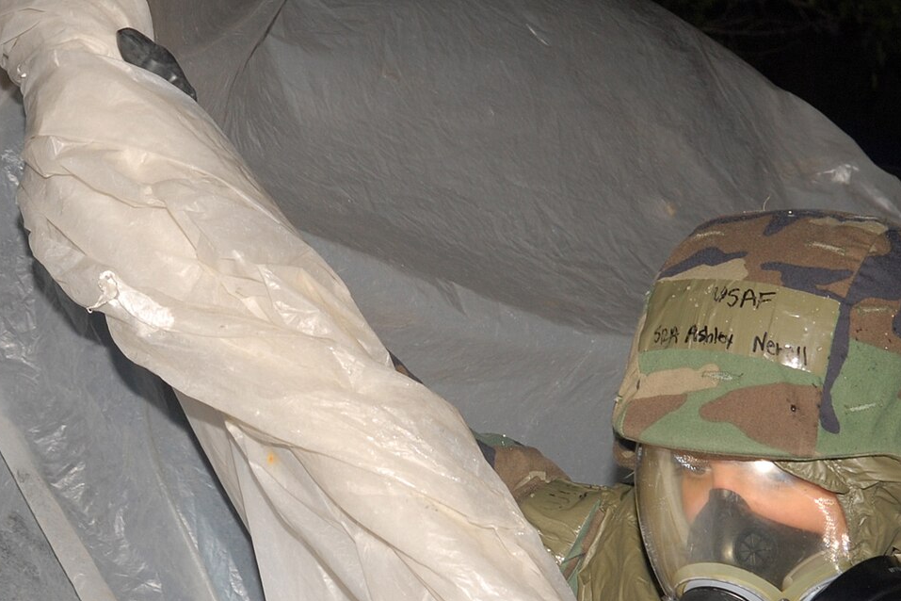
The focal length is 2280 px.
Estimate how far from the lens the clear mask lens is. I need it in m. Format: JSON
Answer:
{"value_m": 1.7}
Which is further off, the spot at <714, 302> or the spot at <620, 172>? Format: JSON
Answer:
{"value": "spot at <620, 172>"}
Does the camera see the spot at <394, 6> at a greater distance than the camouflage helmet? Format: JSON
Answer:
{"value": true}
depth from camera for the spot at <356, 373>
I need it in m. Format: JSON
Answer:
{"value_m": 1.6}
